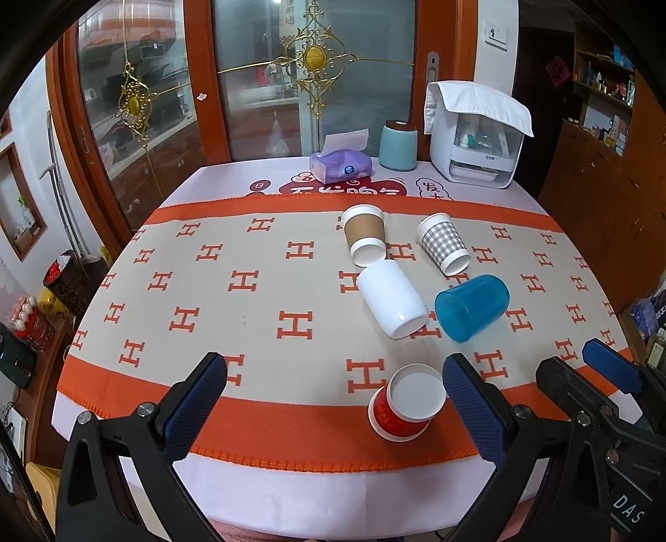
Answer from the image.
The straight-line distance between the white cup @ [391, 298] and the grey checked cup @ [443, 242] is 5.8 inches.
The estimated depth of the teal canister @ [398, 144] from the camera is 23.8 inches.
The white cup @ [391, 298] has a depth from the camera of 11.8 inches.
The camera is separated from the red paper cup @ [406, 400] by 7.6 inches.
